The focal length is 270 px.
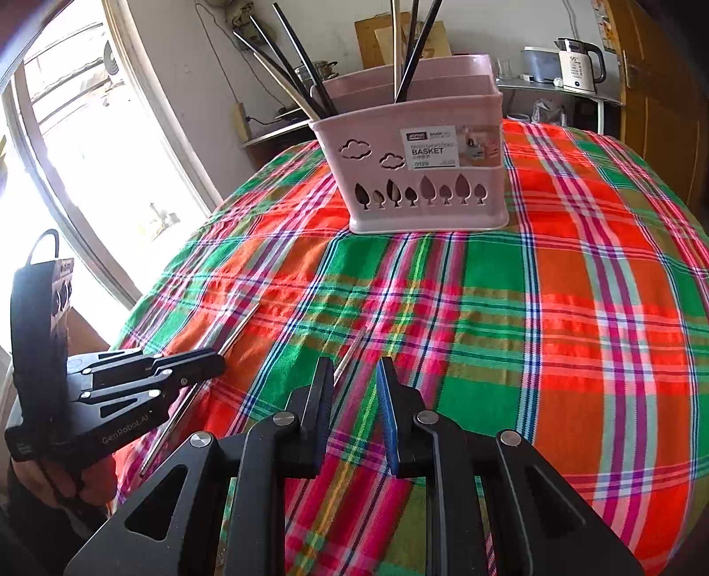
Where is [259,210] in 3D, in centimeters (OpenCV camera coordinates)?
(-13.0, -12.1, 35.2)

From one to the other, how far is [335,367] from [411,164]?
5.95 inches

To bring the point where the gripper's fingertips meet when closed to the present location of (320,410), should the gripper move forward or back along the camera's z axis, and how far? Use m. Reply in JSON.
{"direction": "back", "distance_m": 0.044}

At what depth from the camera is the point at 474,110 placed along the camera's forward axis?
0.433 feet

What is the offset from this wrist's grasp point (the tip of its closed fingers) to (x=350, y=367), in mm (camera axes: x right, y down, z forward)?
(-2, 4, 26)

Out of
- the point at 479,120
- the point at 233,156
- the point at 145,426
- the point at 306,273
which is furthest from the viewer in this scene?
the point at 233,156

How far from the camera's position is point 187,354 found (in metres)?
0.162

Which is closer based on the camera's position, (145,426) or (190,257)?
(145,426)

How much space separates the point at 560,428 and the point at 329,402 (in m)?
0.112

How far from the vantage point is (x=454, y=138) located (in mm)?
154

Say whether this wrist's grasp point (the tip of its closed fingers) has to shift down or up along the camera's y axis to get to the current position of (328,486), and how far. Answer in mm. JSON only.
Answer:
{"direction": "down", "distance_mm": 58}

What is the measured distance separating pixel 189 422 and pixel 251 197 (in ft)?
1.190

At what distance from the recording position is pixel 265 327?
0.655 ft

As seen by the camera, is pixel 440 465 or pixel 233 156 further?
pixel 233 156

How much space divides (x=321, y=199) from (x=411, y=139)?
6.46 inches

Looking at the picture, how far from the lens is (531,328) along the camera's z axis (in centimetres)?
13.2

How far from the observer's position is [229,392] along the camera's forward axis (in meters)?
0.169

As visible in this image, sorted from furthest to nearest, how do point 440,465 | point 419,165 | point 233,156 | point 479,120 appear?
point 233,156 → point 419,165 → point 479,120 → point 440,465

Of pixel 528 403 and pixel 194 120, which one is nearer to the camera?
pixel 528 403

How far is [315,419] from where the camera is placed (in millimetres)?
80

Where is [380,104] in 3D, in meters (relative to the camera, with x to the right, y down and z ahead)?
(0.023, -0.160, 0.184)

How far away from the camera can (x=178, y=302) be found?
0.273 m

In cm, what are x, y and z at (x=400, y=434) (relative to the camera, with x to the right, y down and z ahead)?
(1.4, 4.1, 7.3)

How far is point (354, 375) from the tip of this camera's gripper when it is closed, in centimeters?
2.3

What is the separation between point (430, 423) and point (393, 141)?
178 millimetres

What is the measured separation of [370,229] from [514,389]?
17.5cm

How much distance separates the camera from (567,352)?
113 millimetres
